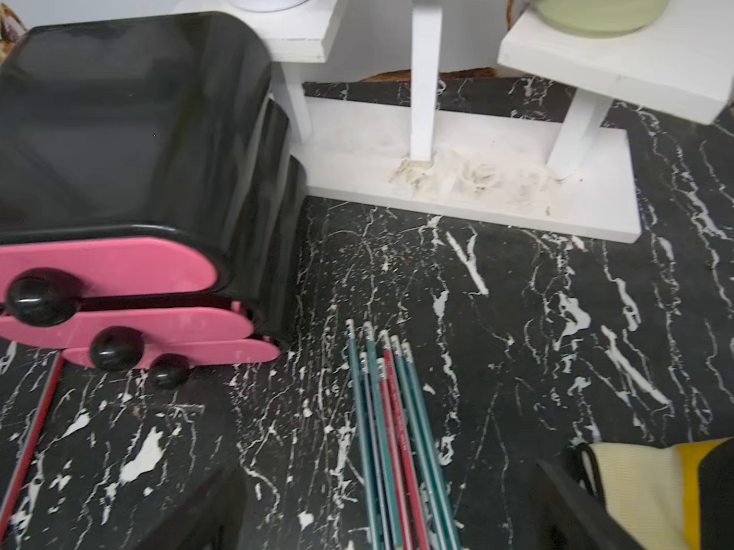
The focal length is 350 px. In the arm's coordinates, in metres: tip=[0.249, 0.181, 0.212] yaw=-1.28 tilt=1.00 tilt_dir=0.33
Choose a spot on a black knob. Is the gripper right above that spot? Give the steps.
Black knob: pixel (43, 290)
Going straight down, the gripper lands at: (407, 499)
Offset right in the image ~ -0.187 m
Offset up in the image ~ 0.085 m
Image right, in the arm's axes = (cos(yaw), sin(yaw)) = (cos(-1.28), sin(-1.28)) = (0.287, -0.958)
Image up, in the arm's axes = (-sin(yaw), cos(yaw)) = (0.958, 0.287)
Move = offset right * image right + offset up * image up = -0.187 * (0.287, -0.958) + 0.085 * (0.958, 0.287) = (0.028, 0.204) m
Target = tip + move = (0.249, 0.181) + (0.028, 0.204) = (0.277, 0.385) m
Distance to move = sqrt(0.028**2 + 0.204**2) = 0.206 m
Lined up (within 0.02 m)? 0.206 >= 0.02, so no
